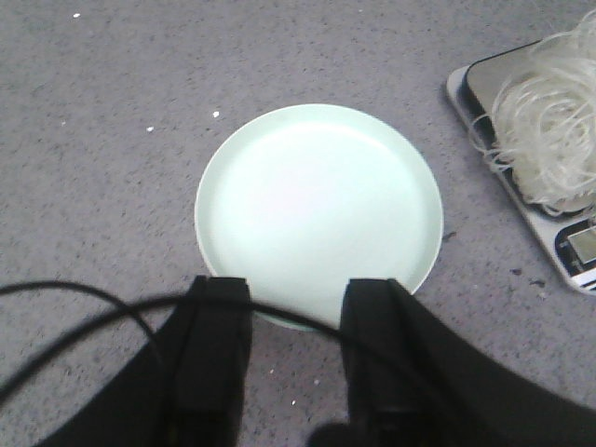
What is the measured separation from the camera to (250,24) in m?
0.437

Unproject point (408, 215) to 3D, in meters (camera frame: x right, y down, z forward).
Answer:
(0.085, 0.010, 0.355)

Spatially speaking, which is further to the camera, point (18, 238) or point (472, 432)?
point (18, 238)

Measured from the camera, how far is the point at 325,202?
36.1 centimetres

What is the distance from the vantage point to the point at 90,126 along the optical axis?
39.4 centimetres

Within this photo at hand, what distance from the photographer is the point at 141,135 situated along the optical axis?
0.390 m

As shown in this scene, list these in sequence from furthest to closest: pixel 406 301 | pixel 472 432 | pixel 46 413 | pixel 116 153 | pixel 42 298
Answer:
pixel 116 153 → pixel 42 298 → pixel 46 413 → pixel 406 301 → pixel 472 432

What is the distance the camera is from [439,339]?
84 millimetres

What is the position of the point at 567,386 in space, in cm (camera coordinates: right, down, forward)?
(18.0, 12.3, 30.8)

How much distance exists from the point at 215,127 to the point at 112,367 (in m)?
0.202

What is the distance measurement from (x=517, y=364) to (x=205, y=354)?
297mm

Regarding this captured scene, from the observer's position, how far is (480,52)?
1.384 feet

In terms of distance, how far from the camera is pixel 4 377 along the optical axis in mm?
315

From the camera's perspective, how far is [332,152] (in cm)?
37.7

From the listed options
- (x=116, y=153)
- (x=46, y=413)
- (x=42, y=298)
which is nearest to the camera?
(x=46, y=413)

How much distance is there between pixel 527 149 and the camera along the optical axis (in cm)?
30.5

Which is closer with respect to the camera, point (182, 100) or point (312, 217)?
point (312, 217)

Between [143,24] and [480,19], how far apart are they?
321mm

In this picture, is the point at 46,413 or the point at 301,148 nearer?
the point at 46,413

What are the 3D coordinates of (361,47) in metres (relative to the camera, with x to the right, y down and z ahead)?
(0.058, -0.145, 0.425)

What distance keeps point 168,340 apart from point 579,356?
1.070 feet

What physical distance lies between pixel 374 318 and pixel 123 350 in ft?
0.903

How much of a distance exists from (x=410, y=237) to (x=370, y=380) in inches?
10.82
